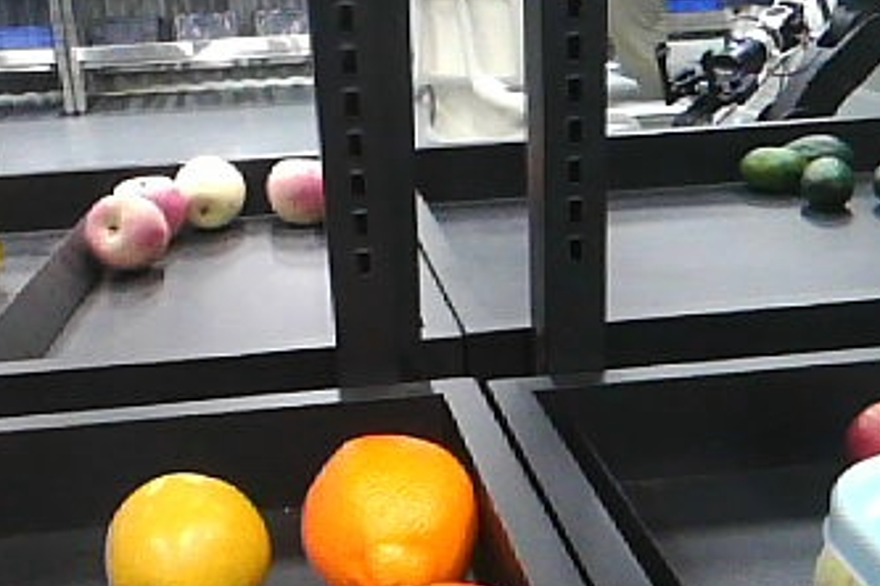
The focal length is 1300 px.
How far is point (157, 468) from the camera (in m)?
0.818
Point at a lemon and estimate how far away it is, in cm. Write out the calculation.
Location: (183, 539)
Edges: (107, 555), (270, 555)
Size in the image = 270 − 107 = 163 px
Physical size ≈ 8.3 cm
Depth = focal length × physical size ÷ size in the image = 1300 × 8.3 ÷ 163 = 66.2 cm
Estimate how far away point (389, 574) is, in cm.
66.2
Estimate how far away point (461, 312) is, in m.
0.976
